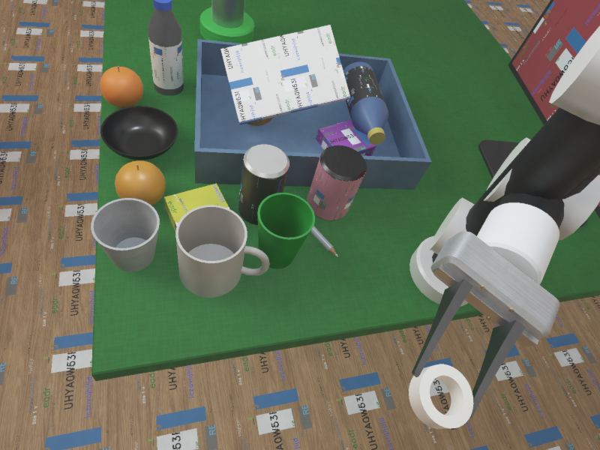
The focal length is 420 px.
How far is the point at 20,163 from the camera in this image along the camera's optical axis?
63.09 inches

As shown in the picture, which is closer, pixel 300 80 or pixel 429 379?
pixel 429 379

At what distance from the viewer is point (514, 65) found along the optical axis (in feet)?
3.023

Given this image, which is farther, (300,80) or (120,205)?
(300,80)

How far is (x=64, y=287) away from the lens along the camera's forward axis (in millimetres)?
1360

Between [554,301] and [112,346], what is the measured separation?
506 millimetres

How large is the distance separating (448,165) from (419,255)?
277 mm

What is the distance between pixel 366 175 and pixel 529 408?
45.98 inches

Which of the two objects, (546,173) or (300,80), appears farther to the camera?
(300,80)

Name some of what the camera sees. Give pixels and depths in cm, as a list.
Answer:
- book (285, 74): 74.5 cm
- cup (127, 232): 61.3 cm
- bottle (366, 102): 76.8 cm
- can (336, 181): 63.4 cm

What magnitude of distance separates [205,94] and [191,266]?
0.437 metres

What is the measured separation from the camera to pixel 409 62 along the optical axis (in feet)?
3.452

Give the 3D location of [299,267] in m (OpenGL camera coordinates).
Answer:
(-0.001, -0.065, -0.652)

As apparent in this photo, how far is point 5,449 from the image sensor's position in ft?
3.572

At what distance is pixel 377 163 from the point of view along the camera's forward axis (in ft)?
2.368

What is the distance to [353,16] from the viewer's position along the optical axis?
113.2cm

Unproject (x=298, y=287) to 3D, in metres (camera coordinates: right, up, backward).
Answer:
(-0.002, -0.093, -0.632)

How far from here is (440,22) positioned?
3.961 feet
